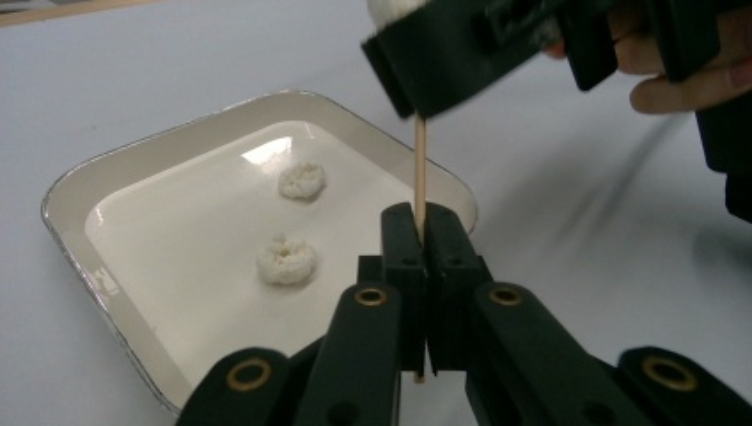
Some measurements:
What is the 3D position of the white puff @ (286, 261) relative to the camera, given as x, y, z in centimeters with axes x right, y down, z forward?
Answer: (-3.6, 1.9, 15.5)
